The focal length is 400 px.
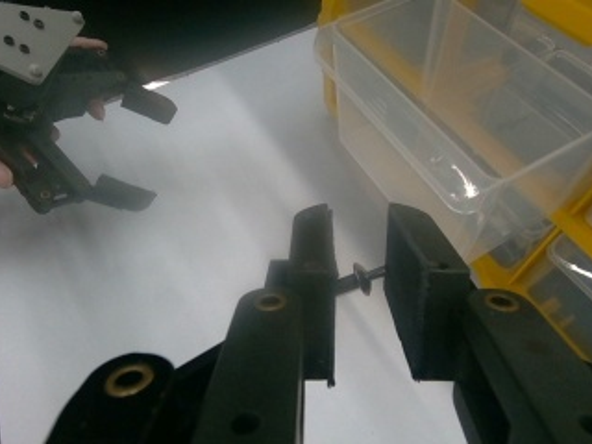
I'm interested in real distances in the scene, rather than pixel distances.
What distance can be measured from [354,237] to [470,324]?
28.8 centimetres

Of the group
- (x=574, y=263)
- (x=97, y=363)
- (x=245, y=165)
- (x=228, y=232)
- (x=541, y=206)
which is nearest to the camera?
(x=541, y=206)

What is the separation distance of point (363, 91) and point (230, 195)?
0.754 ft

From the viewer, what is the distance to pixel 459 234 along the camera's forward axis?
6.62 inches

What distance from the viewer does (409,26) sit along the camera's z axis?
0.22 m

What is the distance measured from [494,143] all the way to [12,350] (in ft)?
1.26

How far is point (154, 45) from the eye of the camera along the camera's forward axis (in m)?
0.49

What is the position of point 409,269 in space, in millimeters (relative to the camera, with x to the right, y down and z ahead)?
(24, 10, 82)

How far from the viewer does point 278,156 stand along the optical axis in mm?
410

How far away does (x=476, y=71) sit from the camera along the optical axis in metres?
0.22

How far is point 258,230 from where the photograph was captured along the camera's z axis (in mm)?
366

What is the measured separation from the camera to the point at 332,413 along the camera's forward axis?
28.3 cm

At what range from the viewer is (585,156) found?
6.09 inches

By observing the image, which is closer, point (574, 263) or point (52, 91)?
point (574, 263)

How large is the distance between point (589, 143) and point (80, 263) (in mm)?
375

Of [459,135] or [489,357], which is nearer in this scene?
[489,357]

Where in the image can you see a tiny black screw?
(363, 278)

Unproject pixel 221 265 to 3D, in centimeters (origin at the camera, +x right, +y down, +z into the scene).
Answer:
(-6.4, 3.7, 35.1)
